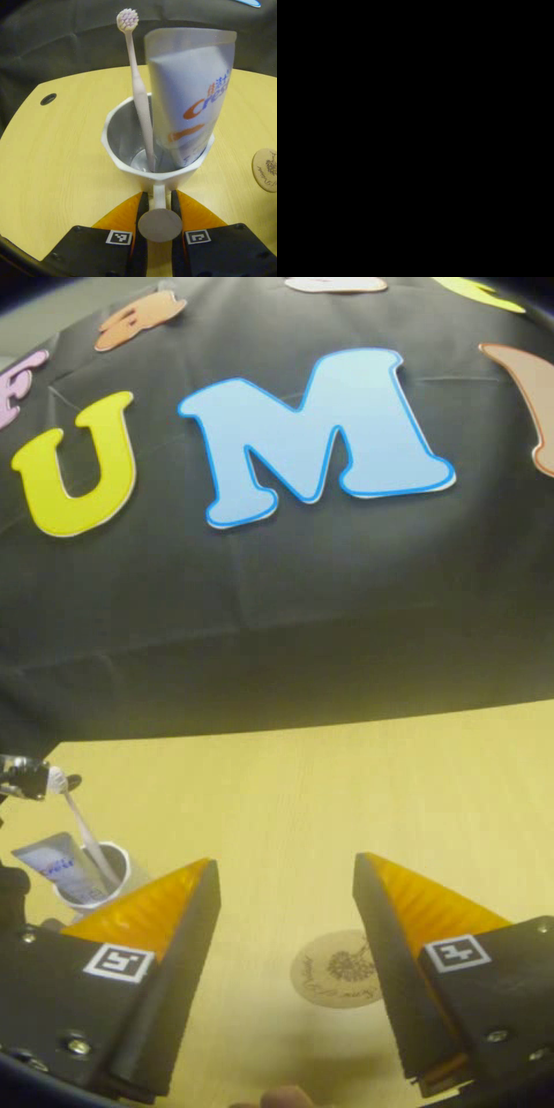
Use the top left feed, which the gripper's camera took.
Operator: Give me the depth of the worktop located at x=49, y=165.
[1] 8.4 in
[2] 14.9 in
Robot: 1
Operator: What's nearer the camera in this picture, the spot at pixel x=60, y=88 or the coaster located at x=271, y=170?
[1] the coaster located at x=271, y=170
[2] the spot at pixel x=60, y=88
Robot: 1
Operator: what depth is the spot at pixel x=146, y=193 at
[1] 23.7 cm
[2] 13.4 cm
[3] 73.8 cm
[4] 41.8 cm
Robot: 2
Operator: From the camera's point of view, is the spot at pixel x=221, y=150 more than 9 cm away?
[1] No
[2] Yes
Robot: 2
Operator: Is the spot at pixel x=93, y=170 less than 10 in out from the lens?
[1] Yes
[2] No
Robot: 1
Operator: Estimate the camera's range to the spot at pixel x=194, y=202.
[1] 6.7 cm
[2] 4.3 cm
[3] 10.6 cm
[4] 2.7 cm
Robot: 3
